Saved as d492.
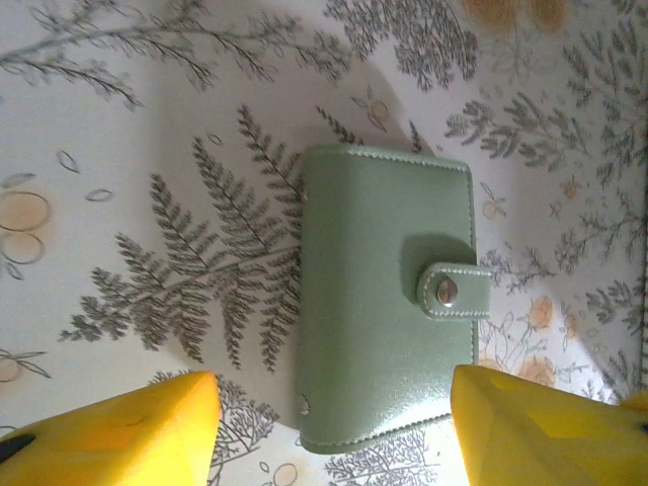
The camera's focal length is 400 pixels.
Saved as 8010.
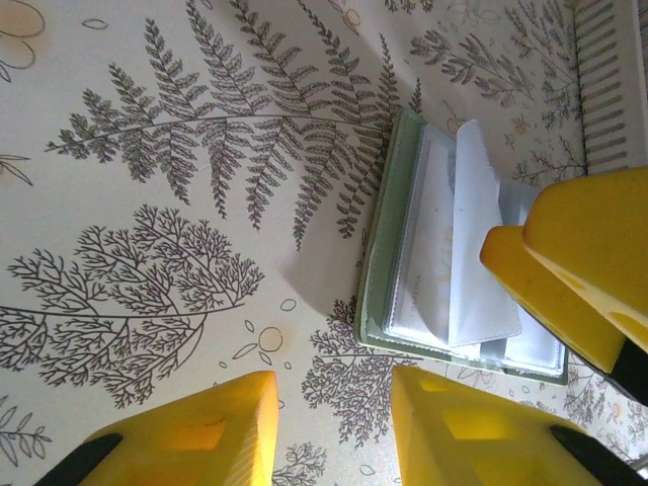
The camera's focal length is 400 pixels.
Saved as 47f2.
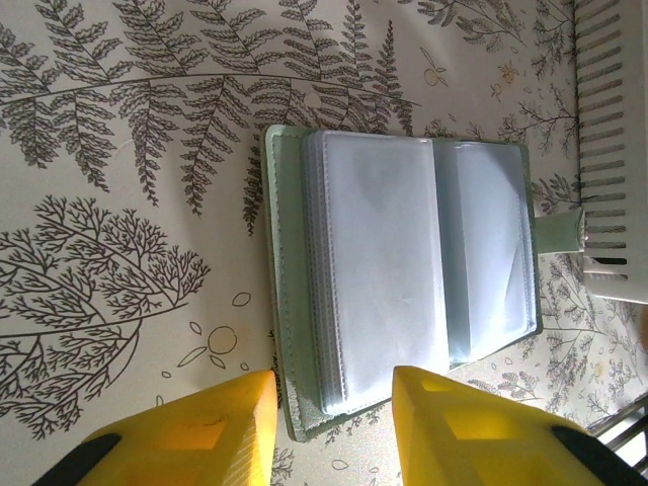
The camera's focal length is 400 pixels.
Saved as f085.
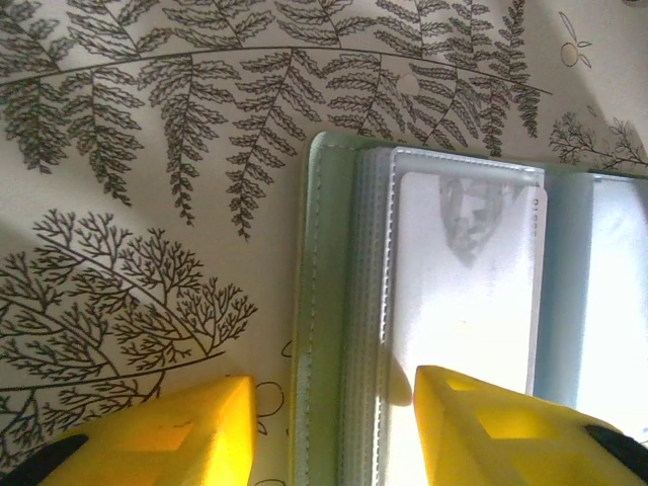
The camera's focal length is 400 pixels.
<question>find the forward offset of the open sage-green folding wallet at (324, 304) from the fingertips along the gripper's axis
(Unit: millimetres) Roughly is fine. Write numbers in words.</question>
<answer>Twelve millimetres.</answer>
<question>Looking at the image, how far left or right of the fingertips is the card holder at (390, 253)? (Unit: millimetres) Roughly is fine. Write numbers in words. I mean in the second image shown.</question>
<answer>Right by twenty-five millimetres.</answer>
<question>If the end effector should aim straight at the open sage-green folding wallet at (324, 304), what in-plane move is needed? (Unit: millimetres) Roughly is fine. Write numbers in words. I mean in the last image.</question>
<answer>Left by three millimetres and up by fifteen millimetres.</answer>
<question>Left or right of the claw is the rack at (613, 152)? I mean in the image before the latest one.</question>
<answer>Right.</answer>
